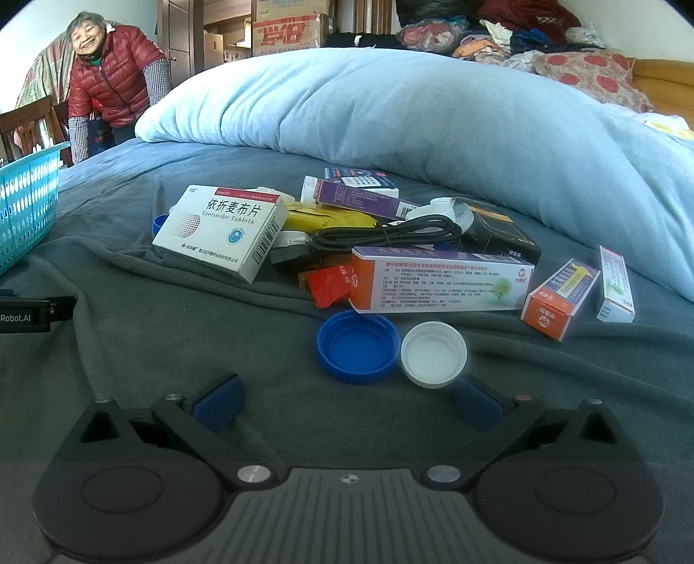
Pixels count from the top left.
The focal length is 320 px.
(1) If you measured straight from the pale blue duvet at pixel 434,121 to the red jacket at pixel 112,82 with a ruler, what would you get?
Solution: 1648 mm
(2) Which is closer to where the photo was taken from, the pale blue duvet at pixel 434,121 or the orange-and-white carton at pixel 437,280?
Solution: the orange-and-white carton
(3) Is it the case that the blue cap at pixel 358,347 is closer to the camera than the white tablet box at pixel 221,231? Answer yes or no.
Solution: yes
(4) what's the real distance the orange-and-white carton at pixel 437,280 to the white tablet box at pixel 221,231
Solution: 139 mm
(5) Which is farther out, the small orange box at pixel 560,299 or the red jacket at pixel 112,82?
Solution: the red jacket
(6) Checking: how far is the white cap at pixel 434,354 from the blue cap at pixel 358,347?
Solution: 36 mm
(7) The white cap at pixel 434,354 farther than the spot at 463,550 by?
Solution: 107 mm
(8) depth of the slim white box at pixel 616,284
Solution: 186 mm
